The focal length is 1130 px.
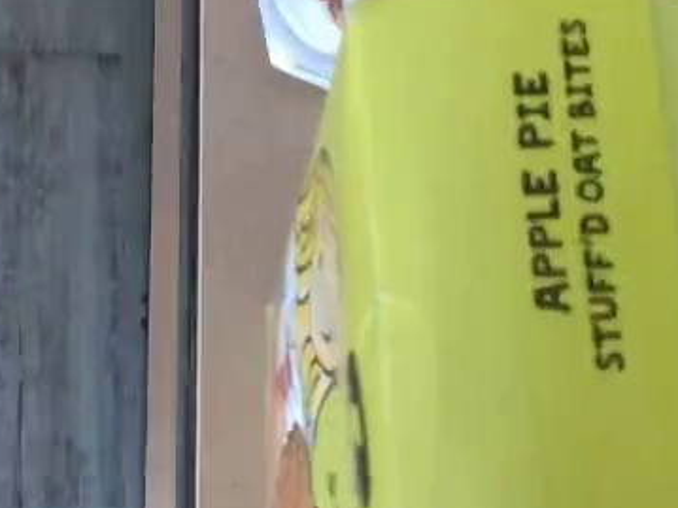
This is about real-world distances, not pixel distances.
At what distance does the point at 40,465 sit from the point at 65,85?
1.173 ft

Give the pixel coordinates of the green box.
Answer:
(567, 371)

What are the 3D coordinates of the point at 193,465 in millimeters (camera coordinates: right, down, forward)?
(-35, 52, 274)

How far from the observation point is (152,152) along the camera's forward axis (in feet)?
3.499

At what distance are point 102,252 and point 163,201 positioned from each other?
0.302ft

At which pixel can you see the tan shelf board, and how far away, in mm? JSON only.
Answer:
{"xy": [227, 410], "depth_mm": 269}

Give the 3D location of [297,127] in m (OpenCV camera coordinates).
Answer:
(-0.011, -0.033, 0.296)

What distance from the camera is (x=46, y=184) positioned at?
103.7 cm

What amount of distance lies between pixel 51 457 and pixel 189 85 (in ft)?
2.331

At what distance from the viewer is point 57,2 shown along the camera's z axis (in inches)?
43.01

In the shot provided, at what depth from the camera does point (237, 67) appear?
0.975 feet

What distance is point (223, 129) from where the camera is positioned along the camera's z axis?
0.956 feet

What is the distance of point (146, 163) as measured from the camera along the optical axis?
106.3 cm

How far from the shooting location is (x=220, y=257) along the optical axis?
0.922 ft

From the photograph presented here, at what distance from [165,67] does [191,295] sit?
753 mm

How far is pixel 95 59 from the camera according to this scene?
3.555ft
